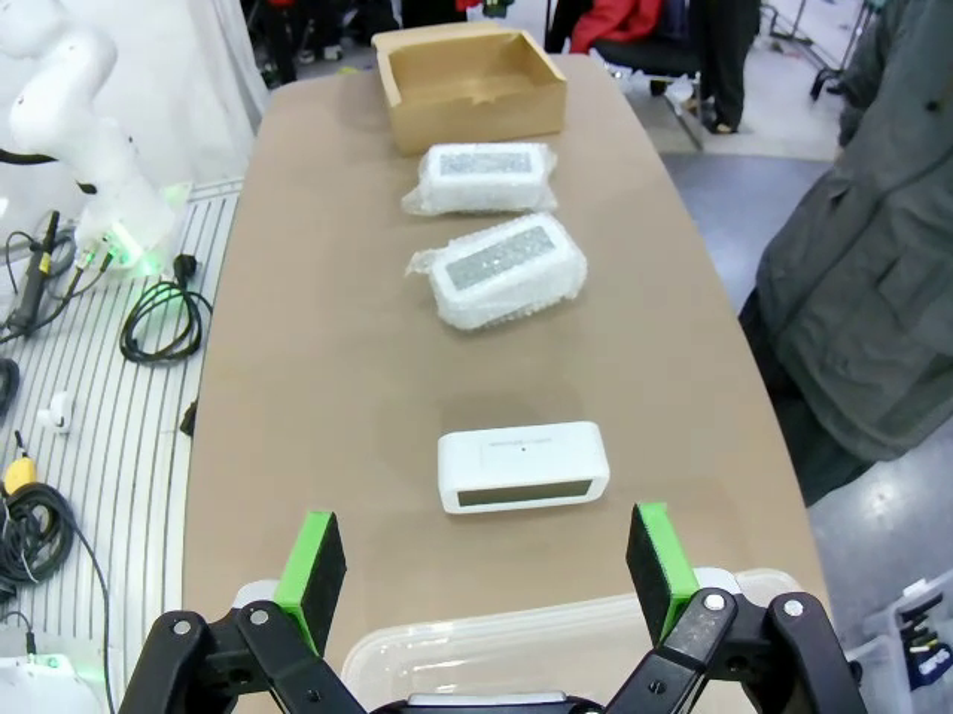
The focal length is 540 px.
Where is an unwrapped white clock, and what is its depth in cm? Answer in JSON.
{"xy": [523, 466], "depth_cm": 41.1}
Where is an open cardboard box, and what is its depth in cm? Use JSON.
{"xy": [468, 85], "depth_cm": 81.0}
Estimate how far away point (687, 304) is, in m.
0.575
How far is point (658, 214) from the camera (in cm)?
64.9
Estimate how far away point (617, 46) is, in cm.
187.8
